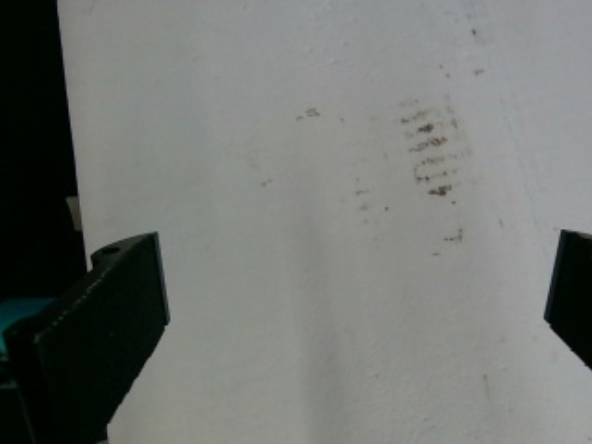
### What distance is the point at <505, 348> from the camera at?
Approximately 258 mm.

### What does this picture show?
A close view of a pale, scuffed surface with dark brown marks, seen between two black gripper fingers.

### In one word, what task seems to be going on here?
Unclear

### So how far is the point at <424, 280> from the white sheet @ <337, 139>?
Approximately 112 mm.

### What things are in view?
Two black gripper fingers, a stained whitish surface, a bit of teal

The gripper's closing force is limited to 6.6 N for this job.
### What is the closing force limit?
6.6 N

